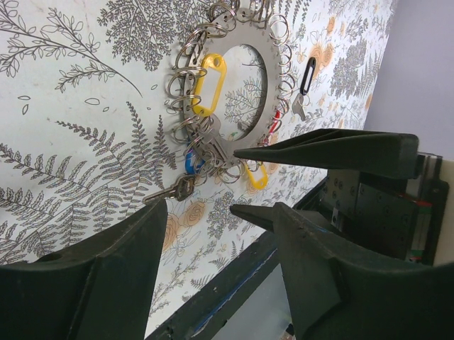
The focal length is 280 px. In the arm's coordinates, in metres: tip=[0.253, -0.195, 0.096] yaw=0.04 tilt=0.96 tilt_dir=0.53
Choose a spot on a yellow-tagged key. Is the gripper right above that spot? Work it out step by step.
Yellow-tagged key: at (213, 60)
Spot straight below the gripper: (130, 165)
Offset right in the image: about 0.081 m
Offset up in the image: about 0.062 m
Image right, in the arm's axes = (cos(yaw), sin(yaw)) = (cos(0.04), sin(0.04)) = (0.999, 0.040)
Image up, in the arm's axes = (-sin(yaw), cos(yaw)) = (-0.040, 0.999)
Move = offset right * image right + offset up * image up = 0.081 * (0.999, 0.040) + 0.062 * (-0.040, 0.999) = (0.078, 0.065) m
New position = tip + move = (0.253, -0.195) + (0.078, 0.065) = (0.331, -0.130) m
Length of the move = sqrt(0.078^2 + 0.065^2) = 0.102 m
Lined up (within 0.02 m)? 0.102 >= 0.02, so no
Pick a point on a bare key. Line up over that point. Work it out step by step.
Bare key: at (181, 190)
Spot straight below the gripper: (130, 165)
Offset right in the image: about 0.044 m
Offset up in the image: about -0.042 m
Image right, in the arm's axes = (cos(yaw), sin(yaw)) = (cos(0.04), sin(0.04)) = (0.999, 0.040)
Image up, in the arm's axes = (-sin(yaw), cos(yaw)) = (-0.040, 0.999)
Move = offset right * image right + offset up * image up = 0.044 * (0.999, 0.040) + (-0.042) * (-0.040, 0.999) = (0.046, -0.040) m
New position = tip + move = (0.253, -0.195) + (0.046, -0.040) = (0.299, -0.235) m
Length of the move = sqrt(0.046^2 + (-0.040)^2) = 0.061 m
Lined up to begin with (within 0.02 m)? 0.061 >= 0.02, so no
